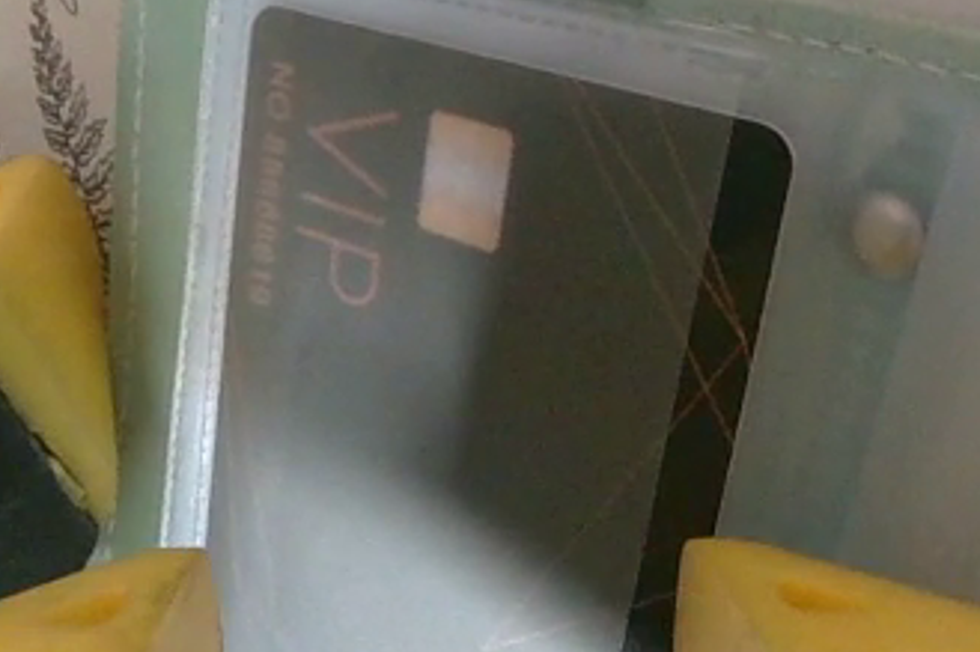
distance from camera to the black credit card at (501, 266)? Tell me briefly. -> 10 cm or so.
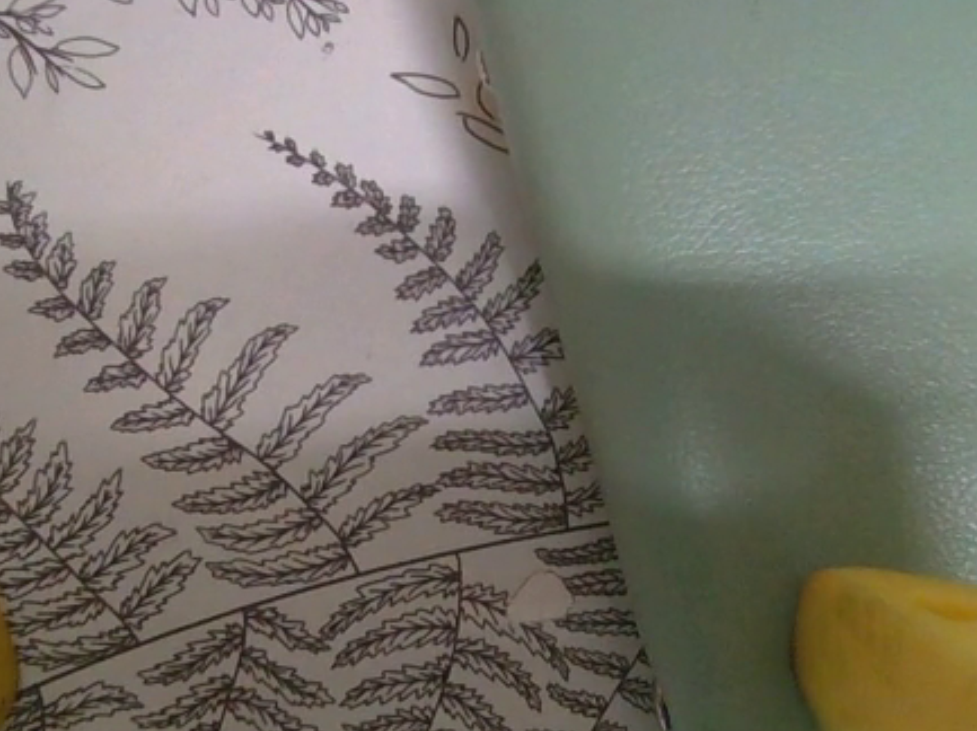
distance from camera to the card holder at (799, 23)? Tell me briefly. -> 8 cm or so.
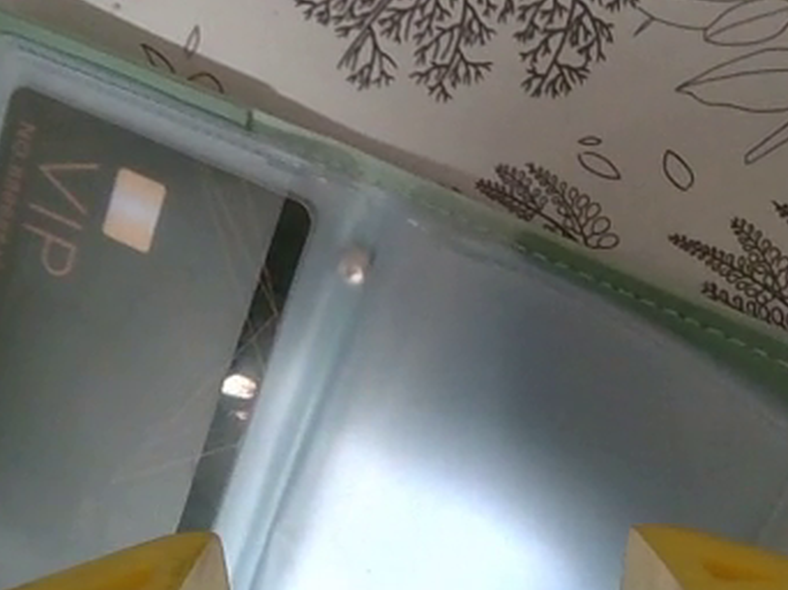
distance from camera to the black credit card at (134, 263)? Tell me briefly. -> 14 cm or so.
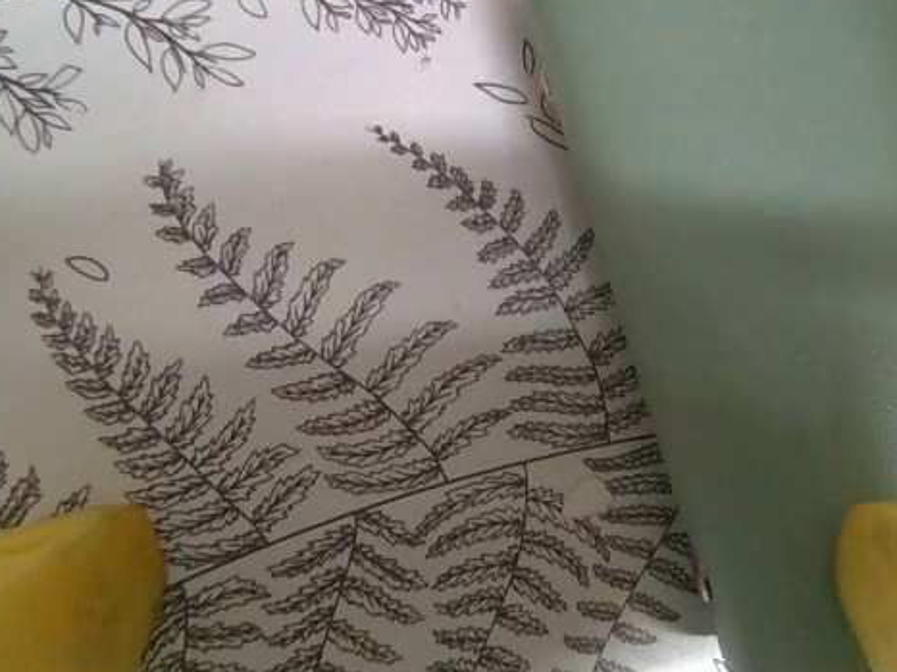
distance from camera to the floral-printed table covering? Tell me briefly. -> 10 cm or so.
